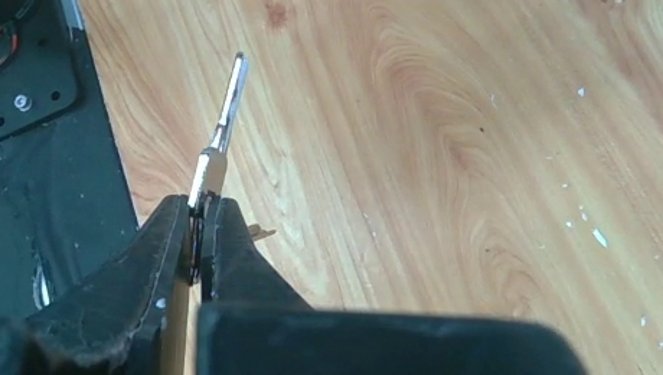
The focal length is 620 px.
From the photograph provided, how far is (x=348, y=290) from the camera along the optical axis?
31.7 centimetres

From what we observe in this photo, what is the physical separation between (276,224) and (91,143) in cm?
12.3

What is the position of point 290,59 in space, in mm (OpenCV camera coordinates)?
(-24, -72, 345)

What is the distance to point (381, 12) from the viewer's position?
1.129ft

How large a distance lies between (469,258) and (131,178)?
18.4 centimetres

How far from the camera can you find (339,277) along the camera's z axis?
12.54 inches

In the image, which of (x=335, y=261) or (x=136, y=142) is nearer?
(x=335, y=261)

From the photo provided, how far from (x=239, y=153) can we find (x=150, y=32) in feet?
0.33

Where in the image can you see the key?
(228, 104)

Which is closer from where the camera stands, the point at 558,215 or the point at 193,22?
the point at 558,215

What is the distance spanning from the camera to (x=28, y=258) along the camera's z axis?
337 millimetres

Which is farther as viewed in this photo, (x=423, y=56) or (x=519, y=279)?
(x=423, y=56)

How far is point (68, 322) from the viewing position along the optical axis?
0.07m

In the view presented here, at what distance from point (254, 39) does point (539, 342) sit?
332 mm

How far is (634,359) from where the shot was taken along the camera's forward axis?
29.8 cm

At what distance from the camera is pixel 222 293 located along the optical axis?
8.7 cm

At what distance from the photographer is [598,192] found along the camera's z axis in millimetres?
313

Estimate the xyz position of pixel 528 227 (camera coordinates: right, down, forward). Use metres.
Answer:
(0.089, 0.018, 0.313)
